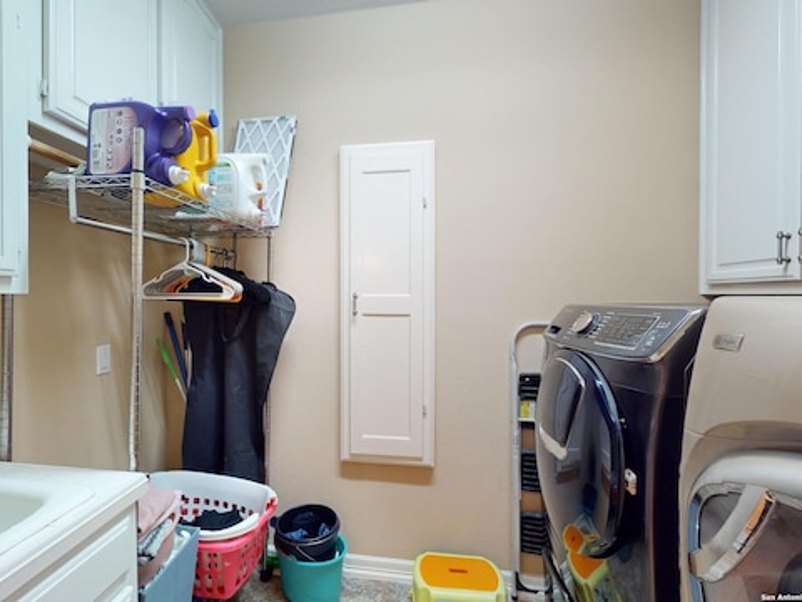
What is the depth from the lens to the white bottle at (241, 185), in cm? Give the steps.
Edges: (243, 153), (243, 224)
True size across the line of sight ≈ 26.1 cm
Size in the image = 224 − 153 = 71 px
Focal length ≈ 420 px
Distance = focal length × true size ÷ size in the image = 420 × 26.1 ÷ 71 = 154.4 cm
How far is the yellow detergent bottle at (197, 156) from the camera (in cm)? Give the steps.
Edges: (211, 111), (188, 197)
True size across the line of sight ≈ 27.2 cm
Size in the image = √((211 − 188)² + (197 − 111)²) = 89 px
Distance = focal length × true size ÷ size in the image = 420 × 27.2 ÷ 89 = 128.4 cm
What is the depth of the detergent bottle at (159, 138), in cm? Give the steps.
Edges: (87, 141), (191, 141)
True size across the line of sight ≈ 27.8 cm
Size in the image = 191 − 87 = 104 px
Distance = focal length × true size ÷ size in the image = 420 × 27.8 ÷ 104 = 112.3 cm
